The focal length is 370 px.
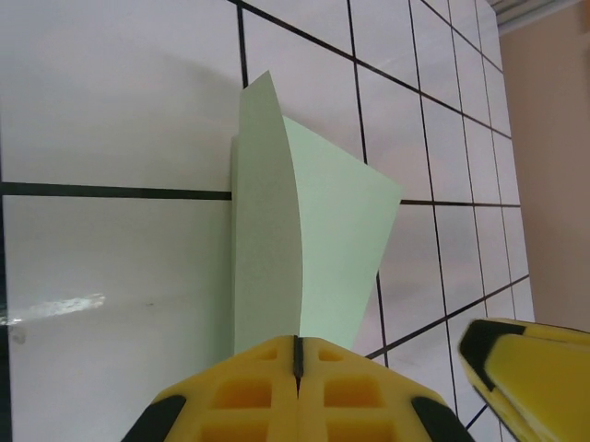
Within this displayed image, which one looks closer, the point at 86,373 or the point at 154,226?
the point at 86,373

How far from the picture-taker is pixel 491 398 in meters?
0.139

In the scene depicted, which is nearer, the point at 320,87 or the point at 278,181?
the point at 278,181

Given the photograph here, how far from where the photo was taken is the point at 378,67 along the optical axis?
0.276 metres

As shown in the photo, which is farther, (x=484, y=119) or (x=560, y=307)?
(x=560, y=307)

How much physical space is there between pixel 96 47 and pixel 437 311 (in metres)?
0.292

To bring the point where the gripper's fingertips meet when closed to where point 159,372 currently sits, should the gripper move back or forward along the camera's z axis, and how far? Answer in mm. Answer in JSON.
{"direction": "forward", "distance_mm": 42}

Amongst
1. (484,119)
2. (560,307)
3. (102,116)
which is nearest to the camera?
(102,116)

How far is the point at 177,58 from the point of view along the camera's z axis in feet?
0.510

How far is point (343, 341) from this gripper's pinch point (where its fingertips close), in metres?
0.127

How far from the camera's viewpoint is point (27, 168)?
114 millimetres

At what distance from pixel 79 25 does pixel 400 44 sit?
257 millimetres

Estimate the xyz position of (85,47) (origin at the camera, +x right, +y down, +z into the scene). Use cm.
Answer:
(-7.5, -6.3, 13.0)

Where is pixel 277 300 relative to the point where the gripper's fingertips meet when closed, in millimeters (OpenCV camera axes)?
(-8, -2, 56)

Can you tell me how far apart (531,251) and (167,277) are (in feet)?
1.841

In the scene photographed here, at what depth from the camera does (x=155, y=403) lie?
62 millimetres

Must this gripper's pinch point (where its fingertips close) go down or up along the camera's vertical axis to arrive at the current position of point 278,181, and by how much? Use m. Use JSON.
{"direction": "up", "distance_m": 0.051}

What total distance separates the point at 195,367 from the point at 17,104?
11.2 centimetres

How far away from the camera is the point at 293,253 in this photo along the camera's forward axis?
15.0 centimetres

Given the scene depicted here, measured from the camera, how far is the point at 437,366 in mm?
292

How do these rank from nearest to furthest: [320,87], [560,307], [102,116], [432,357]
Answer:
[102,116]
[320,87]
[432,357]
[560,307]

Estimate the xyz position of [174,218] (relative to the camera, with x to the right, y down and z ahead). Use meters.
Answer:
(-0.048, -0.002, 0.147)

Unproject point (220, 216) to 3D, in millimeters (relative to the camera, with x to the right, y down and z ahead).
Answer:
(-32, -3, 163)

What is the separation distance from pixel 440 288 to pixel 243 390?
27.5 cm

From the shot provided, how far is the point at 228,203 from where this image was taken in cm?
16.6

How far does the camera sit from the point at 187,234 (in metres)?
0.150

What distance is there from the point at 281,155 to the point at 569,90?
23.63 inches
